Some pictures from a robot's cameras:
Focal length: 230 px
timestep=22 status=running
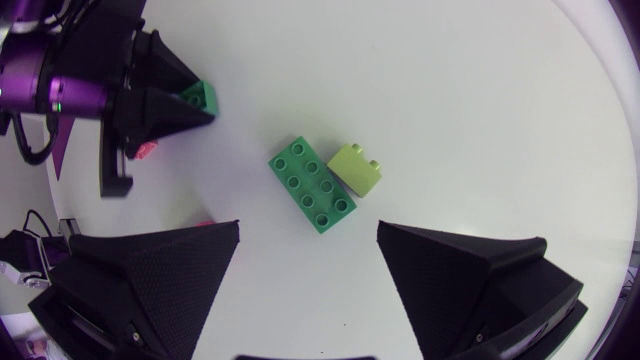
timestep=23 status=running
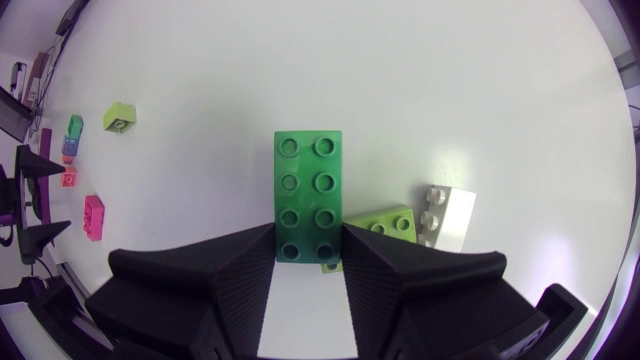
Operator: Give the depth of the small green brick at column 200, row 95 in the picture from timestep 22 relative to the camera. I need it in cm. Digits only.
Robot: 17.7
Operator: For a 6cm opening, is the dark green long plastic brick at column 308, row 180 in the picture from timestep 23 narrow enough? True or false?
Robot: true
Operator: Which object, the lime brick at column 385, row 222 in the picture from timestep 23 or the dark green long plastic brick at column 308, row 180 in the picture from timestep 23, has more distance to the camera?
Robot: lime brick
